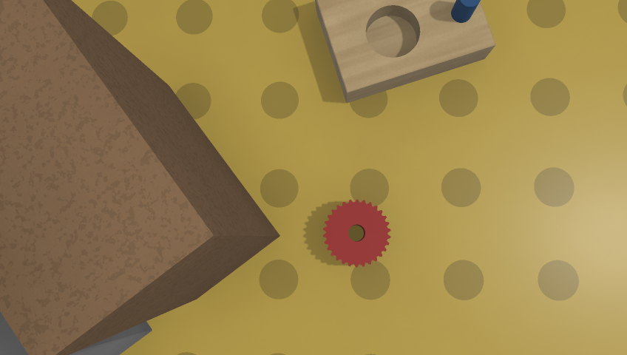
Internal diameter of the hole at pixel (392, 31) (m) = 0.03
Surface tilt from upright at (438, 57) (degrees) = 90
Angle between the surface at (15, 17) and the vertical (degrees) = 90
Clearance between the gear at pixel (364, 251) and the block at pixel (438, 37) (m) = 0.06
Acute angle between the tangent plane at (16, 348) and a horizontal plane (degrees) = 80
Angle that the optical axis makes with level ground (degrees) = 83
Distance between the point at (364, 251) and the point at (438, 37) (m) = 0.12
